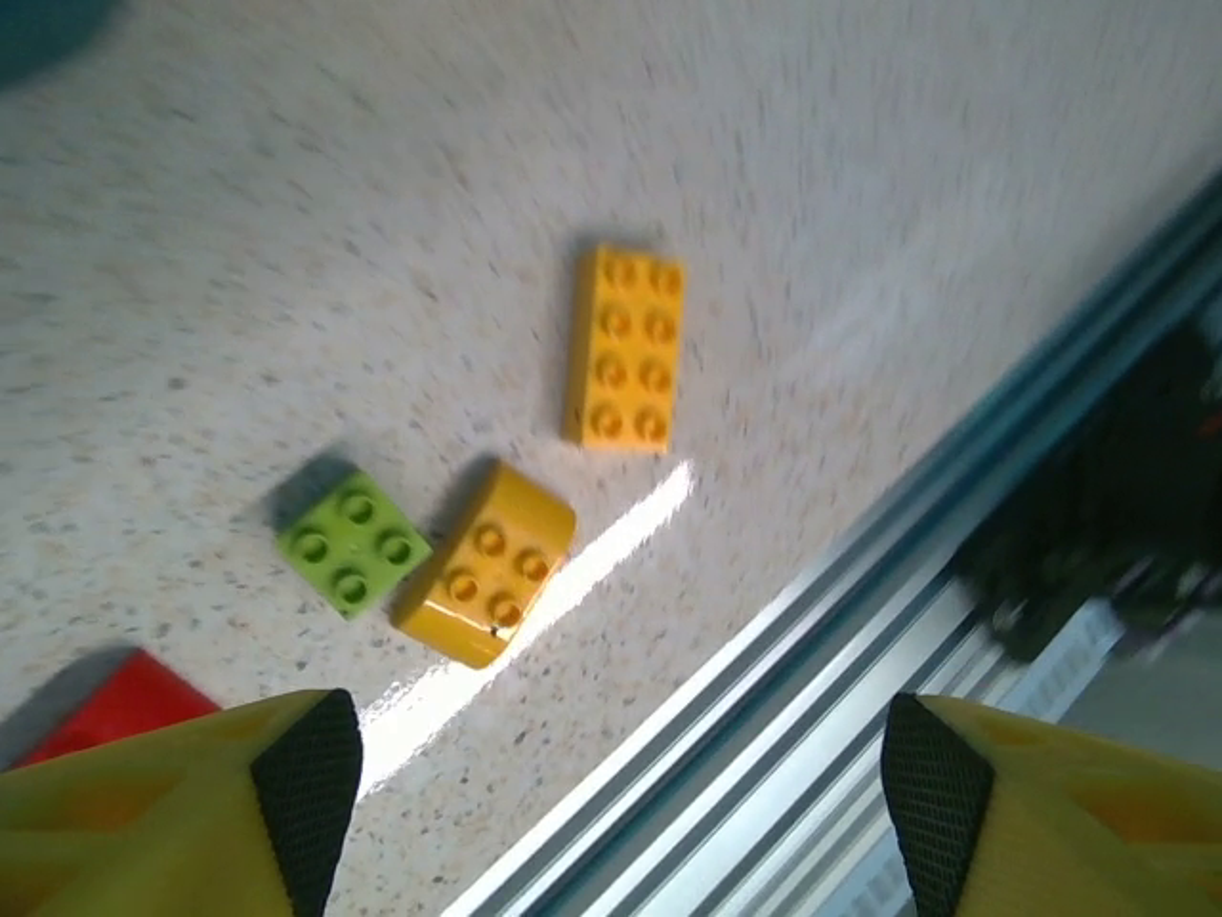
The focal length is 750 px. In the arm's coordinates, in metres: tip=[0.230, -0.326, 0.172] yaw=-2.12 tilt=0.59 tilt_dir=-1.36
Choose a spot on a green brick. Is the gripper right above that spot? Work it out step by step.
Green brick: pixel (354, 545)
Spot straight below the gripper: (419, 543)
Offset right in the picture ≈ -0.018 m
Offset up in the picture ≈ 0.001 m
Picture right, in the arm's axes = (cos(yaw), sin(yaw)) = (cos(-2.12), sin(-2.12)) = (-0.522, -0.853)
Picture up, in the arm's axes = (-sin(yaw), cos(yaw)) = (0.853, -0.522)
Move = offset right × picture right + offset up × picture up = -0.018 × (-0.522, -0.853) + 0.001 × (0.853, -0.522) = (0.010, 0.015) m
New position = tip + move = (0.230, -0.326) + (0.010, 0.015) = (0.240, -0.311) m
Length of the move = √(0.010² + 0.015²) = 0.018 m
Lined up (within 0.02 m)? 0.018 < 0.02, so yes
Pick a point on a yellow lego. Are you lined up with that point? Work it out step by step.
Yellow lego: pixel (631, 291)
Spot straight below the gripper: (419, 543)
Offset right in the picture ≈ 0.068 m
Offset up in the picture ≈ 0.076 m
Picture right, in the arm's axes = (cos(yaw), sin(yaw)) = (cos(-2.12), sin(-2.12)) = (-0.522, -0.853)
Picture up, in the arm's axes = (-sin(yaw), cos(yaw)) = (0.853, -0.522)
Move = offset right × picture right + offset up × picture up = 0.068 × (-0.522, -0.853) + 0.076 × (0.853, -0.522) = (0.029, -0.098) m
New position = tip + move = (0.230, -0.326) + (0.029, -0.098) = (0.259, -0.424) m
Length of the move = √(0.029² + (-0.098)²) = 0.102 m
Lined up (within 0.02 m)? 0.102 ≥ 0.02, so no
